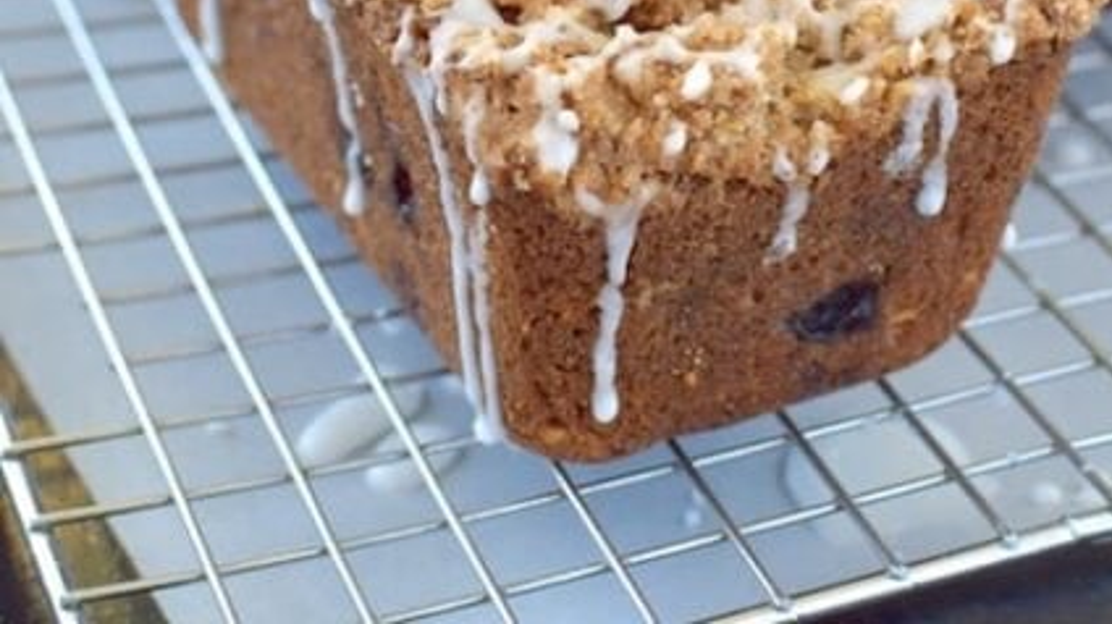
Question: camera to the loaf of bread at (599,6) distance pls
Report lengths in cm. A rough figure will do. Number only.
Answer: 48

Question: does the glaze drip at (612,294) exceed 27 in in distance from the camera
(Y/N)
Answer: N

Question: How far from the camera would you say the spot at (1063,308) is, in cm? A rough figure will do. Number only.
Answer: 53

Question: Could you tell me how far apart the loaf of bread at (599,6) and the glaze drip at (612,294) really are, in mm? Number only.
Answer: 36

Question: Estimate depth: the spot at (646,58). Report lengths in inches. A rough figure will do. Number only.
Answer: 18

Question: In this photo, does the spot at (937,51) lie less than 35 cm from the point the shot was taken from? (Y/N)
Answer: N

